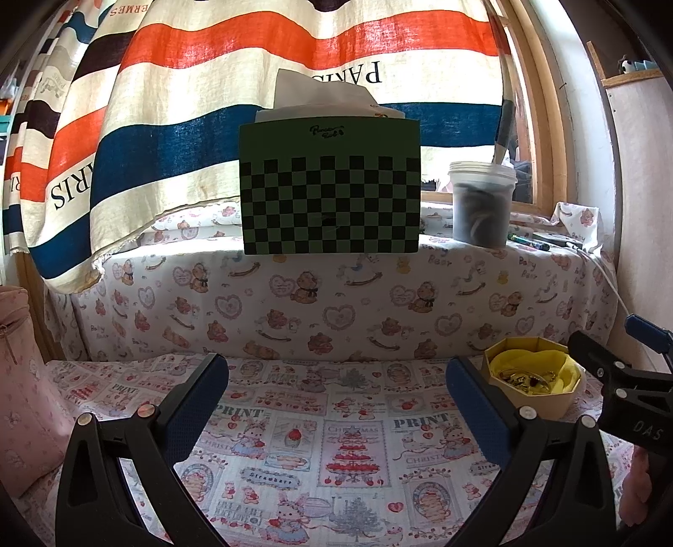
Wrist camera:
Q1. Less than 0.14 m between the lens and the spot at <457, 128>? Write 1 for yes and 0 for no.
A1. 0

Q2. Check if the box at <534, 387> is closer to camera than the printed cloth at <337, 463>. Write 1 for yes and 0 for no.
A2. 0

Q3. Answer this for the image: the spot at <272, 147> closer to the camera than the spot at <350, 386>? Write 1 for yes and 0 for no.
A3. 1

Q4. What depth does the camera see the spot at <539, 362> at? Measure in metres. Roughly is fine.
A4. 0.22 m

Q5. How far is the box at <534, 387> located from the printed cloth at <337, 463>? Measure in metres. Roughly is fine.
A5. 0.22 m

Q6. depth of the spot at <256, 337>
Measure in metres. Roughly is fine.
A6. 0.30 m

